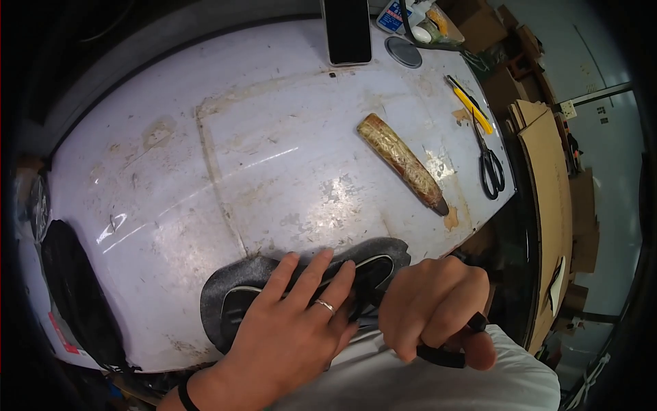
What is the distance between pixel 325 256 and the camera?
221 millimetres

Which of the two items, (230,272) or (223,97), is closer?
(230,272)

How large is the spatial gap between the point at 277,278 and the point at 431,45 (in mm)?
514

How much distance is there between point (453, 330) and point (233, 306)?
8.39 inches

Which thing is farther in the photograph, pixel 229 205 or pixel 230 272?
pixel 229 205

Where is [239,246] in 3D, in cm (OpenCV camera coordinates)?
(-11.0, 5.2, 22.3)

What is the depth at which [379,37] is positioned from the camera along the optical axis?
303mm

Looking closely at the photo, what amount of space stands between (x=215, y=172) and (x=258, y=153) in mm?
57

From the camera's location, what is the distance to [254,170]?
231 mm

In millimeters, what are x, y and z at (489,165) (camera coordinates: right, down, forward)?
(324, -75, 352)

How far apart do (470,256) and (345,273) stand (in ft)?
3.695

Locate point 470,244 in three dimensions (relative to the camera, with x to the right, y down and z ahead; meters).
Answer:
(0.717, 0.231, 0.936)

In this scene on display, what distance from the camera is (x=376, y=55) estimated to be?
0.969 feet

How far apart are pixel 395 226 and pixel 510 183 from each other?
0.382m

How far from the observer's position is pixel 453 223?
1.021ft

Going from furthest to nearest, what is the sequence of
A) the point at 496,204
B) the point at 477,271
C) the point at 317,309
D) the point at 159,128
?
the point at 496,204, the point at 159,128, the point at 317,309, the point at 477,271

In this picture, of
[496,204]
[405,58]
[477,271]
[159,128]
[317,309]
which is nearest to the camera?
[477,271]

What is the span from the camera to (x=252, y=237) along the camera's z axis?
8.96 inches

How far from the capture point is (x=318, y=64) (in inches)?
10.46

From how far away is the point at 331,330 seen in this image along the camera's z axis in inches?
6.33

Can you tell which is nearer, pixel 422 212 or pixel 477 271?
pixel 477 271

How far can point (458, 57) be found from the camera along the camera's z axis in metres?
0.372

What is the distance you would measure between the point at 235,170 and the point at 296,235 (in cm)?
10.5
